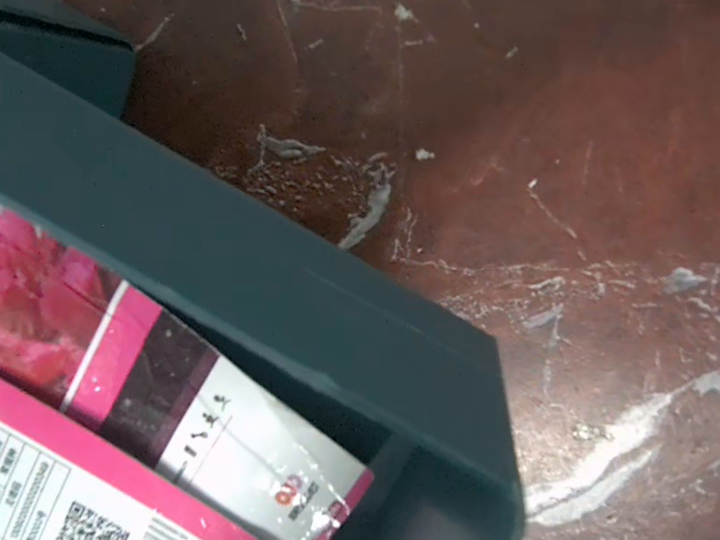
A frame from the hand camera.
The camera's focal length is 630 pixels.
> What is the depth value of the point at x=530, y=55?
19.2 cm
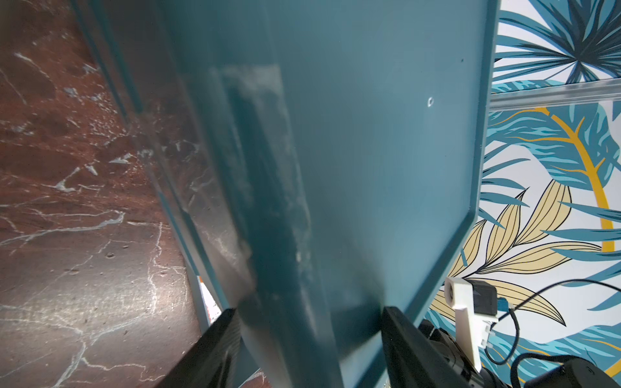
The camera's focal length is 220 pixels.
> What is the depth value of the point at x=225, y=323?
8.0 cm
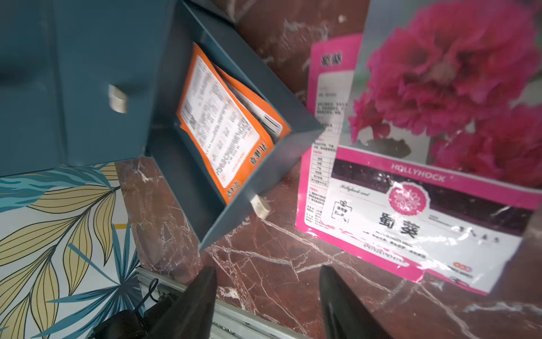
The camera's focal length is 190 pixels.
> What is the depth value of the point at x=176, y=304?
6.9 cm
